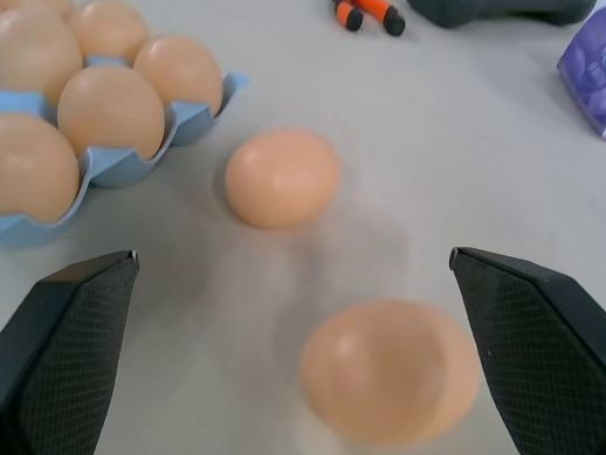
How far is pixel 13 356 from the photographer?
5.8 centimetres

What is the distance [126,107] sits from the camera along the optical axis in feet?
0.59

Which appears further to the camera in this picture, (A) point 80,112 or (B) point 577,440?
(A) point 80,112

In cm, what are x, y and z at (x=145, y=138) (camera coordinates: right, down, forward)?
(-6.5, -3.6, 18.6)

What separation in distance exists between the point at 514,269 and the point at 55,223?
0.15 metres

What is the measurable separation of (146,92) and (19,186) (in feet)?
0.21

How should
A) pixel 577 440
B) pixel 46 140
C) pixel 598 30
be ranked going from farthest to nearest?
pixel 598 30
pixel 46 140
pixel 577 440

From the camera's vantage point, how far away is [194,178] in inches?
8.56

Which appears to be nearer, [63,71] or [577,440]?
[577,440]

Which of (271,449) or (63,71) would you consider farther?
(63,71)

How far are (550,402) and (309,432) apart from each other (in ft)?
0.27

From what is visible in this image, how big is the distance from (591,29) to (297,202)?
32.0 centimetres

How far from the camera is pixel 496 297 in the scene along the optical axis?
8.7cm

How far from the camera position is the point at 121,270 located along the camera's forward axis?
0.300 ft

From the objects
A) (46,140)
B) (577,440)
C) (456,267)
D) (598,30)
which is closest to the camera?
(577,440)

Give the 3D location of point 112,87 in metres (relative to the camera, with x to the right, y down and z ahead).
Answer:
(-0.077, -0.057, 0.182)

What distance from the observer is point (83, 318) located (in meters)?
0.07

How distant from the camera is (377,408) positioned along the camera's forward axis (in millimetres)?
130

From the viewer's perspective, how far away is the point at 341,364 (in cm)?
13.7

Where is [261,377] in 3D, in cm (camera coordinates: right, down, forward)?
(-1.3, 4.8, 14.5)

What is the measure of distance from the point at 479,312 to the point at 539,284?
0.02 metres

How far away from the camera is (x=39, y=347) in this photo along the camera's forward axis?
59mm

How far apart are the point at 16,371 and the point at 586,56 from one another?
428mm
